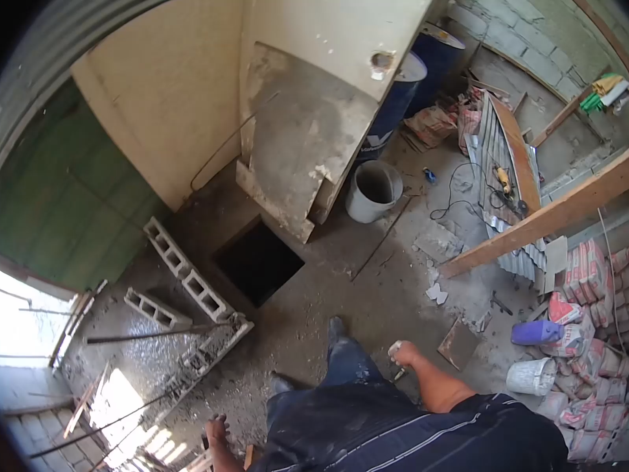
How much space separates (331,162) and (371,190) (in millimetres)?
366

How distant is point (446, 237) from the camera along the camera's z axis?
1351 mm

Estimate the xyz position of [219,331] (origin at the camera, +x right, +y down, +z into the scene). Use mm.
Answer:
(-456, 444, 1016)

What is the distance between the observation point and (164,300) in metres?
1.245

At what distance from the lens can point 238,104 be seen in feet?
3.824

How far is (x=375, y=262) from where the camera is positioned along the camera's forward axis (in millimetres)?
1457

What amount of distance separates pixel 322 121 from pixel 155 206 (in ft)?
3.650

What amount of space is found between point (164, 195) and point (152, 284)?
55.9 cm

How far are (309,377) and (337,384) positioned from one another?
78.8 cm

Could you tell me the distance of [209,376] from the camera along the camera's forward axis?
1.083 m

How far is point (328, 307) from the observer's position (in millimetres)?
1346

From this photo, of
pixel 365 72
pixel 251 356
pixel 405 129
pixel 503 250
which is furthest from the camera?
pixel 405 129

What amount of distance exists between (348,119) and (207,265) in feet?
3.703

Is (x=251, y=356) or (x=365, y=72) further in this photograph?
(x=251, y=356)

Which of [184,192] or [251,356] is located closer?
[251,356]

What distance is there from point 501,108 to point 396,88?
171.0cm

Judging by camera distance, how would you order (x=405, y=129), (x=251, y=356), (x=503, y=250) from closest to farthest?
(x=503, y=250) < (x=251, y=356) < (x=405, y=129)

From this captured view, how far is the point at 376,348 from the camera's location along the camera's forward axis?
125.5cm

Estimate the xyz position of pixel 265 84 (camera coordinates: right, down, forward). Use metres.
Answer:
(-0.225, -0.663, 0.895)

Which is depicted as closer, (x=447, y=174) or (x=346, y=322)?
(x=346, y=322)

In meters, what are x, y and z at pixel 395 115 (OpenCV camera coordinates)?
(0.396, -0.614, 1.067)

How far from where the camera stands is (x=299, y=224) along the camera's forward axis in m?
1.349

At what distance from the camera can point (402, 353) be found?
1.910 feet
